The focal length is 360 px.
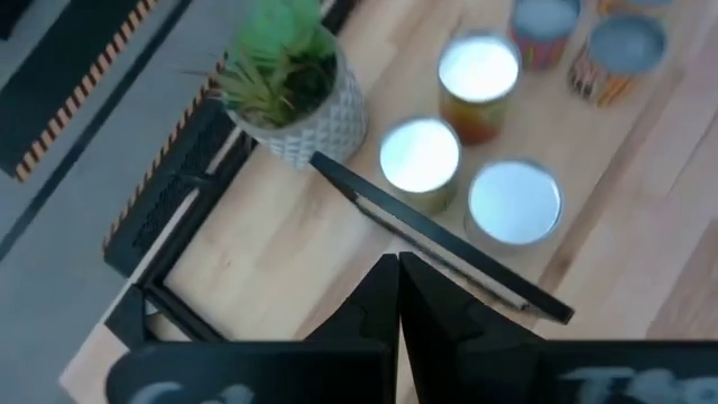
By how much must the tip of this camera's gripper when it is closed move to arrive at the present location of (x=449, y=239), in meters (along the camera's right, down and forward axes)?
(0.046, 0.003, 0.127)

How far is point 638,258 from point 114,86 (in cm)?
212.1

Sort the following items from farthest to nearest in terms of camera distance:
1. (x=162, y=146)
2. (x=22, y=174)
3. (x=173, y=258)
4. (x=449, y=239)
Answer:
(x=22, y=174), (x=162, y=146), (x=173, y=258), (x=449, y=239)

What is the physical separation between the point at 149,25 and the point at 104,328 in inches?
72.32

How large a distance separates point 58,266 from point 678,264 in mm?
2065

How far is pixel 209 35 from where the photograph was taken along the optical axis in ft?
5.533

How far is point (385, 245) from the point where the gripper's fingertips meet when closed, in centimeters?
32.1

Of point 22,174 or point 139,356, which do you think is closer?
point 139,356

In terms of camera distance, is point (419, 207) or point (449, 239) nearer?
point (449, 239)

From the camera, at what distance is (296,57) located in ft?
1.055

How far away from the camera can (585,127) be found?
1.219ft

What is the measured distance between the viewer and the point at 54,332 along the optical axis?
1.509 metres

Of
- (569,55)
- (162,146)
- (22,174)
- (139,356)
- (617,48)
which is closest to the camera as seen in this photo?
(139,356)

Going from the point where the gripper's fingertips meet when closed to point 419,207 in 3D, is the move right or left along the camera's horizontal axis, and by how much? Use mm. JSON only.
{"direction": "right", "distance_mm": 41}

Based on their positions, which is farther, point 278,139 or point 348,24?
point 348,24

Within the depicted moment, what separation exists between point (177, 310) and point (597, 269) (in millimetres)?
485

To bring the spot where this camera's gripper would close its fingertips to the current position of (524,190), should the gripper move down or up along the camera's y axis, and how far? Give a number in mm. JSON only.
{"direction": "up", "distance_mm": 31}

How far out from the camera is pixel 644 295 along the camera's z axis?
0.363 meters

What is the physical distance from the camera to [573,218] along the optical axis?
0.351m

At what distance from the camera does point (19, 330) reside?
155.4 cm

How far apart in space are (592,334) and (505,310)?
86 millimetres

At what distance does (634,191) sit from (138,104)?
6.308 feet

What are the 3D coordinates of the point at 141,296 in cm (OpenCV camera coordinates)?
(-27.8, 11.5, 45.3)

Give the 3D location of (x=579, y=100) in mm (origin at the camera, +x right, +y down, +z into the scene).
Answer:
(228, -111, 379)

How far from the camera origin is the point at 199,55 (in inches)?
65.83

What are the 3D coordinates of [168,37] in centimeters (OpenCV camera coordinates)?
(-93.7, -81.3, 174.1)

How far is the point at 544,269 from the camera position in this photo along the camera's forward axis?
0.385 metres
